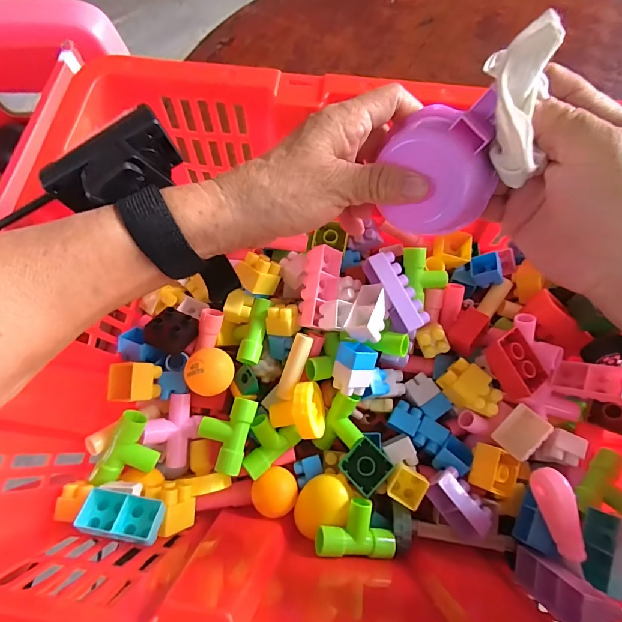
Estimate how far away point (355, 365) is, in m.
0.295
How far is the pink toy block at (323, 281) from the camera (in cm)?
32.9
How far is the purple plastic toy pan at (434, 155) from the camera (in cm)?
21.9
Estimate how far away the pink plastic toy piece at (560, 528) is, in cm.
24.6
